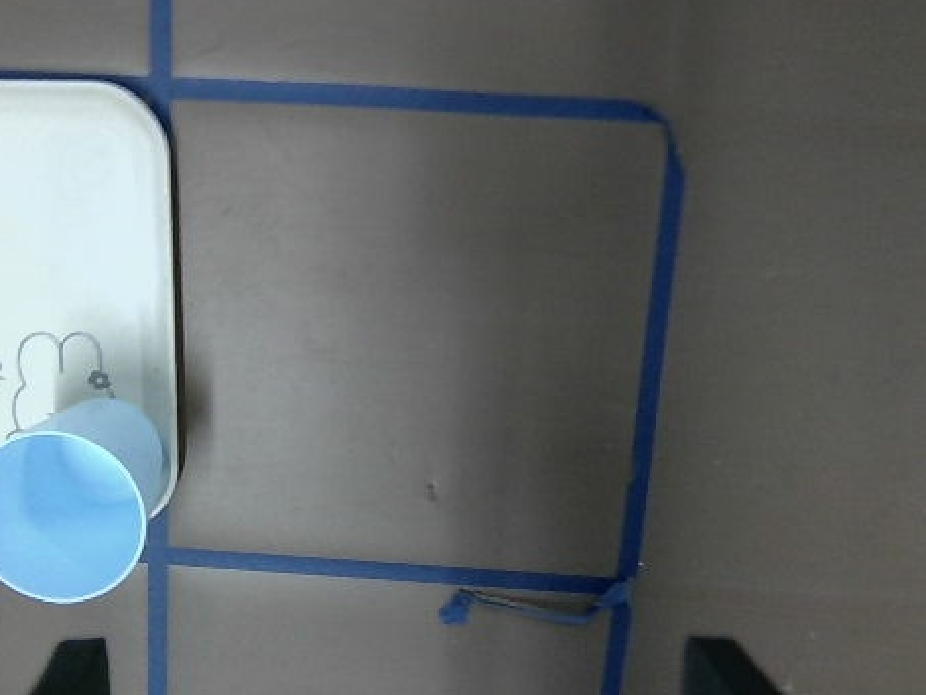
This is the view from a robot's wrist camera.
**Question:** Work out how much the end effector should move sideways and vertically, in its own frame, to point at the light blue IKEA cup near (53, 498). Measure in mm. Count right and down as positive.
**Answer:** [-149, 63]

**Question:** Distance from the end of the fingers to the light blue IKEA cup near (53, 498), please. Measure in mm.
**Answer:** 332

